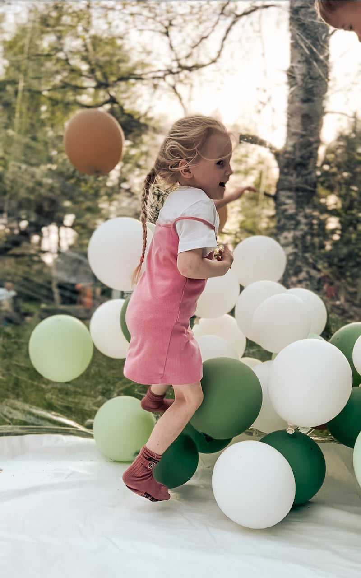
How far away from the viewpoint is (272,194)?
12.6ft

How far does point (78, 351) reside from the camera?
221cm

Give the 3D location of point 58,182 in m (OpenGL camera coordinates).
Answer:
(-1.03, 0.91, -4.41)

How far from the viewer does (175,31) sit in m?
3.78

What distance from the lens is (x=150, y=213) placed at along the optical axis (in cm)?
176

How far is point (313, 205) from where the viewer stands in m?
3.66

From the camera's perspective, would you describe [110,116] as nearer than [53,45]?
Yes

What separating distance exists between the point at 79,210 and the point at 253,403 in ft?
10.4

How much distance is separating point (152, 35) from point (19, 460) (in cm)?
316

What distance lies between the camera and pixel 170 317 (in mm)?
1556

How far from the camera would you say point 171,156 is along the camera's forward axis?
1.59 m

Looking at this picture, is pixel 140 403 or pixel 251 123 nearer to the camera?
pixel 140 403

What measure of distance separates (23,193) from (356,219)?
2.71 metres

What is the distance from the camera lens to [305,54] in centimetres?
327

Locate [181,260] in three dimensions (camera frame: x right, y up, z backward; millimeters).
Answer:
(2, 82, -1475)

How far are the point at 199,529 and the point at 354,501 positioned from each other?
1.90 ft

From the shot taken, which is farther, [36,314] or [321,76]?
[36,314]

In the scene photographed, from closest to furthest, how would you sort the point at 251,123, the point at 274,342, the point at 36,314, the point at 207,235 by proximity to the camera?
the point at 207,235, the point at 274,342, the point at 251,123, the point at 36,314

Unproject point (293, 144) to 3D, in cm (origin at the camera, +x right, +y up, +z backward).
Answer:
(78, 101, -360)

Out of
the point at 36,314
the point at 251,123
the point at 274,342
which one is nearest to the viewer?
the point at 274,342

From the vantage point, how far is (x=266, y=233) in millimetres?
3797

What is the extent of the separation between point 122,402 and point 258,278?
2.63ft

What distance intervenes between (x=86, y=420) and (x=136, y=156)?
7.35 ft
